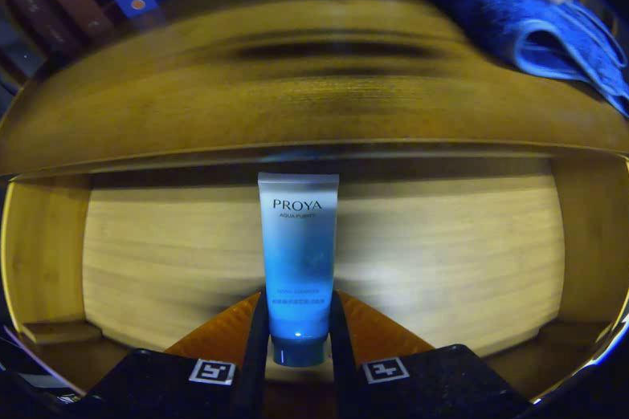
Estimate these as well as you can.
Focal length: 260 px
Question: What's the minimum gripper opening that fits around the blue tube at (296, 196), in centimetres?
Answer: 3.0 cm.

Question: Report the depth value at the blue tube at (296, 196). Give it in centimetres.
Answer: 10.6 cm.

